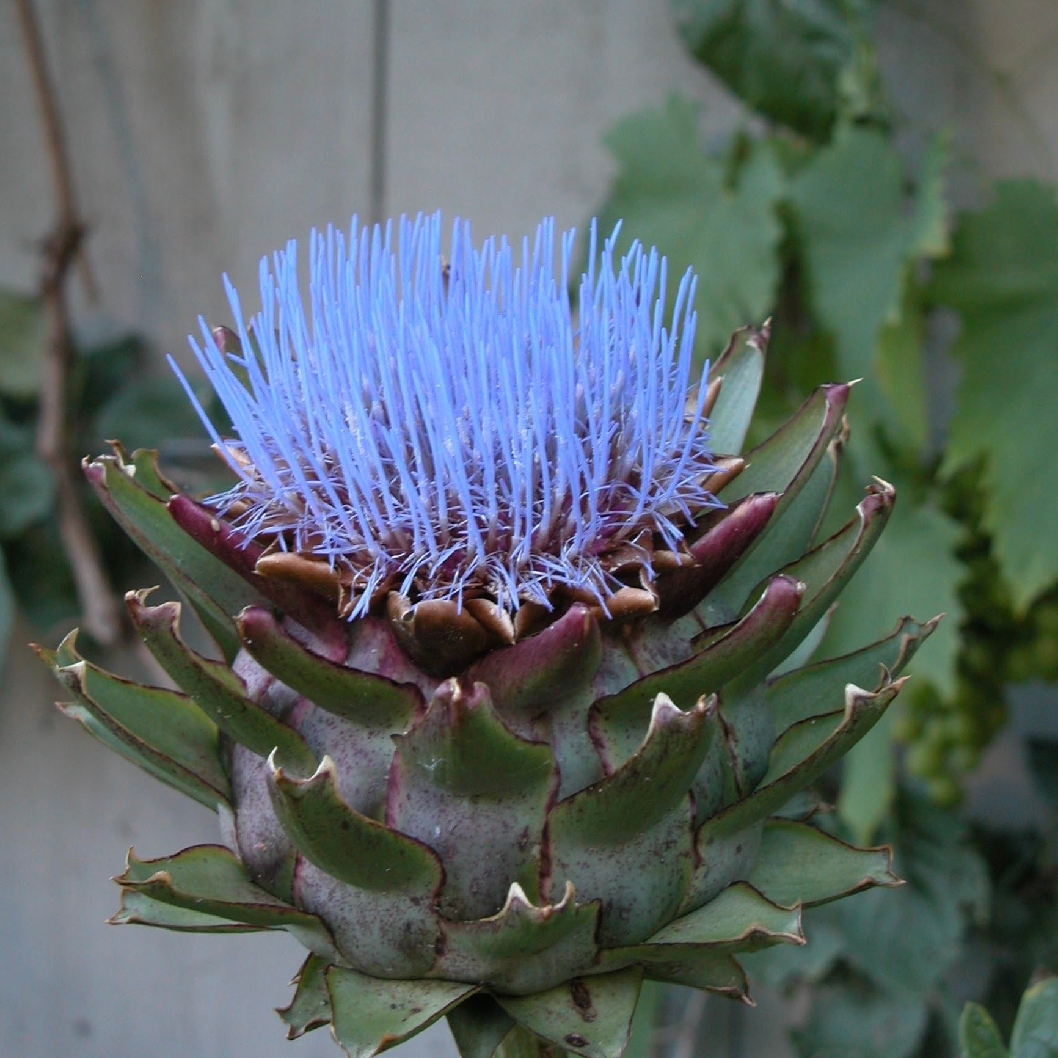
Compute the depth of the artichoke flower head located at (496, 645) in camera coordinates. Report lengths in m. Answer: Around 0.256 metres.
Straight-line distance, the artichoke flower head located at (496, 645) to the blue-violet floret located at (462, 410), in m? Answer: ~0.035 metres
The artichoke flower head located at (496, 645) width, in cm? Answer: It measures about 11.8 centimetres.
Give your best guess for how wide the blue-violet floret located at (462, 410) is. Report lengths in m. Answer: It measures about 0.071 metres.
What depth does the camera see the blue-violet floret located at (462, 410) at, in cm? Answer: Its depth is about 26.9 centimetres.
